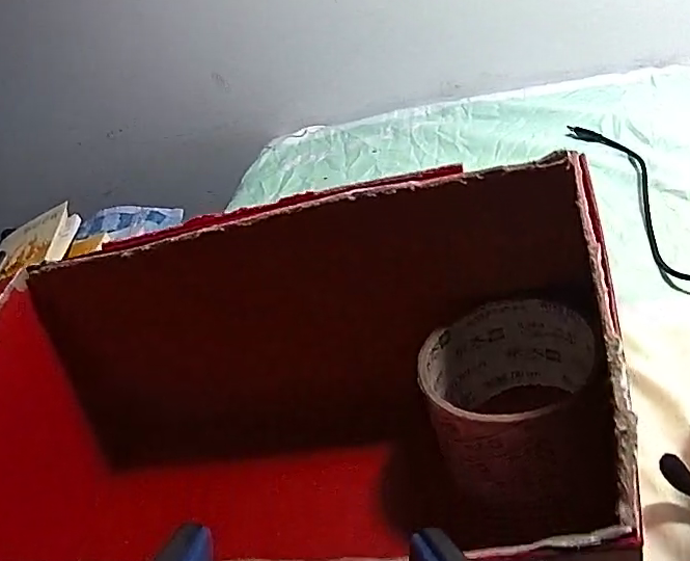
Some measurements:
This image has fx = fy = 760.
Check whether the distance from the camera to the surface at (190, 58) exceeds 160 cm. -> no
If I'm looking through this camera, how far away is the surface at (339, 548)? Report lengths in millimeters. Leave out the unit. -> 353
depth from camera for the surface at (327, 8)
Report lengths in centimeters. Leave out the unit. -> 68.4
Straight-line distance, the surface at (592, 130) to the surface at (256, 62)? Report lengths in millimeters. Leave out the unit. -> 327
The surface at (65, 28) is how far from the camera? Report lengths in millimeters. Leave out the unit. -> 737
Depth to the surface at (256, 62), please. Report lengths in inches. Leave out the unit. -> 28.8
